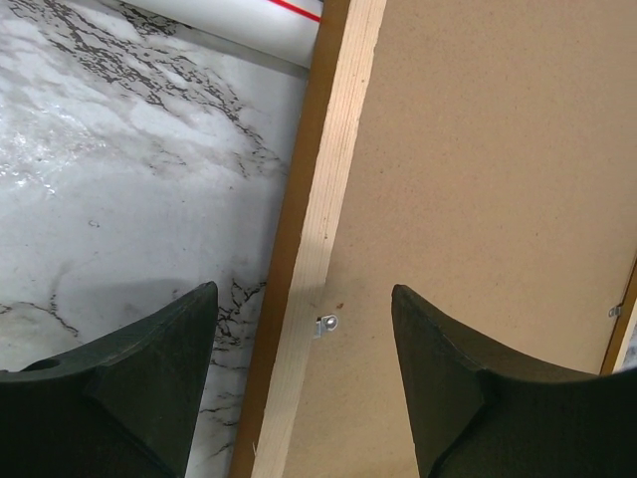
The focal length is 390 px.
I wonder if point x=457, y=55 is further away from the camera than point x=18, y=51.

Yes

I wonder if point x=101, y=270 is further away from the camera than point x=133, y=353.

Yes

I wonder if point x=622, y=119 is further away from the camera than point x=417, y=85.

Yes

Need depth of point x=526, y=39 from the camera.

Roughly 20.4 cm

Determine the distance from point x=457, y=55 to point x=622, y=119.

Roughly 17.0 cm

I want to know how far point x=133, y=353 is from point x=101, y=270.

Roughly 7.3 cm

